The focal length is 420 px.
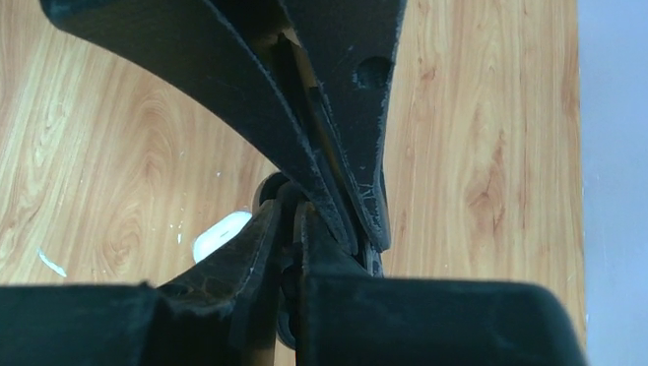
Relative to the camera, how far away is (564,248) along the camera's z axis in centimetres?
54.7

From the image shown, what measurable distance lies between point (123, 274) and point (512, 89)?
0.506 m

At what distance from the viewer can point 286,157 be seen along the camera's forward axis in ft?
0.339

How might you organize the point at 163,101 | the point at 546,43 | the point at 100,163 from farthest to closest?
the point at 546,43 → the point at 163,101 → the point at 100,163

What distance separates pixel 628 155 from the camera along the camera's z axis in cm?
52.3

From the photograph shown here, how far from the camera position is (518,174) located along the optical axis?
53.9 cm

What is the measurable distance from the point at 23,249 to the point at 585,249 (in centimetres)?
62.3

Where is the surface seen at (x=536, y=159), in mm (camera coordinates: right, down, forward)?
(271, -30, 553)

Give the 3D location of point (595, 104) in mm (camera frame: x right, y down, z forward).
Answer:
(362, -105, 575)

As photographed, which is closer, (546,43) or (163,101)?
(163,101)

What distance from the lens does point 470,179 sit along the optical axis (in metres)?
0.512

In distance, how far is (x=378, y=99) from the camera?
9.0 centimetres

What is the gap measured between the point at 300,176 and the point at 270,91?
3.1cm

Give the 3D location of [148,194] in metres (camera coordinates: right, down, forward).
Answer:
(-0.163, 0.010, 0.383)

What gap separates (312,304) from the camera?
3.4 centimetres

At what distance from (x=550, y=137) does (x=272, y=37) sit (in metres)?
0.577

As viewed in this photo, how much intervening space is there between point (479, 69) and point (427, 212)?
0.204 m

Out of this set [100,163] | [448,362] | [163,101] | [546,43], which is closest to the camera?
[448,362]

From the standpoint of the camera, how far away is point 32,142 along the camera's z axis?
35.5 cm

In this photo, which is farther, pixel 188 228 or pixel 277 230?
pixel 188 228

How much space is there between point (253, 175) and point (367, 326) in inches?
15.59

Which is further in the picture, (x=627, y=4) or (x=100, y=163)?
(x=627, y=4)

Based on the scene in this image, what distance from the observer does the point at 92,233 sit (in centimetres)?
36.3
